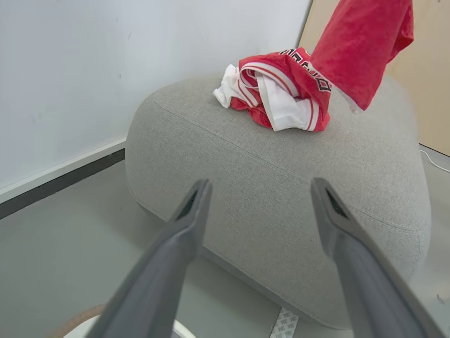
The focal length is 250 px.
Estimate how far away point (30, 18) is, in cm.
40.4
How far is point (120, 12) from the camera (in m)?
0.54
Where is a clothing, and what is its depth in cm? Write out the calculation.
Pixel: (276, 88)
Endpoints: (217, 88), (331, 89)
Size in pixels = sqrt((331 - 217)^2 + (89 - 88)^2) = 114 px
Physical size ≈ 19.0 cm
Depth = focal length * physical size / size in pixels = 250 * 19.0 / 114 = 41.7 cm
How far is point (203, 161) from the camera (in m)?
0.39
